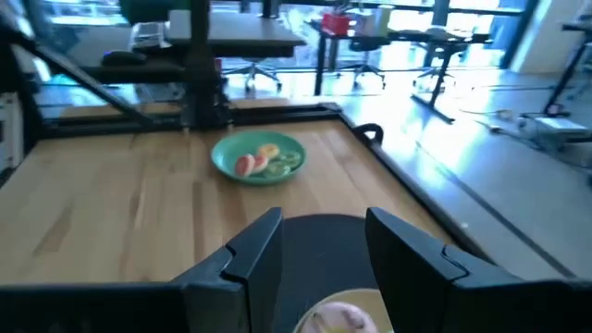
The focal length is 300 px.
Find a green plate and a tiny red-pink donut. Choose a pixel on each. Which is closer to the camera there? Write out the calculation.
Green plate: pixel (241, 143), depth ≈ 69.1 cm
Tiny red-pink donut: pixel (245, 162), depth ≈ 58.7 cm
Depths: 58.7 < 69.1
Closer: tiny red-pink donut
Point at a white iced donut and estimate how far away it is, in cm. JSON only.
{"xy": [336, 317], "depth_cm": 32.5}
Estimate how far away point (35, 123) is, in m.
0.640
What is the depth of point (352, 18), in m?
2.423
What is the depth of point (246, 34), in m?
1.057
